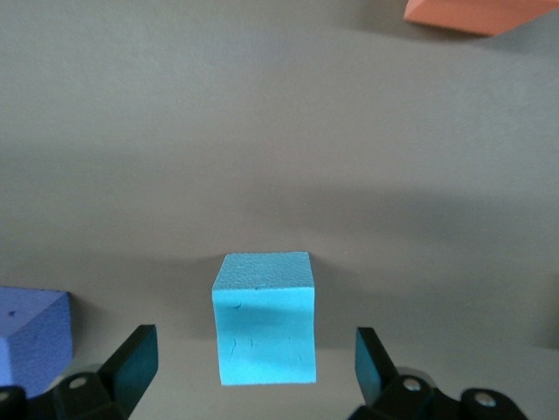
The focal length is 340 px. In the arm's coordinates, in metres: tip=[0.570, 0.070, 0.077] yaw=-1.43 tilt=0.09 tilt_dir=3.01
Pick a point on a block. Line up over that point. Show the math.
Block: at (263, 292)
Where the gripper would land: (262, 309)
Error right in the picture ≈ 0.000 m
Error up in the picture ≈ 0.009 m
Picture right, in the arm's axes = (cos(yaw), sin(yaw)) = (cos(-1.43), sin(-1.43)) = (0.140, -0.990)
Picture up, in the arm's axes = (-sin(yaw), cos(yaw)) = (0.990, 0.140)
Move = error right × picture right + error up × picture up = 0.000 × (0.140, -0.990) + 0.009 × (0.990, 0.140) = (0.009, 0.001) m
New position = tip + move = (0.570, 0.070) + (0.009, 0.001) = (0.579, 0.071) m
Distance to move = √(0.009² + 0.001²) = 0.009 m
Lined up before moving (within 0.02 m)? 0.009 < 0.02, so yes
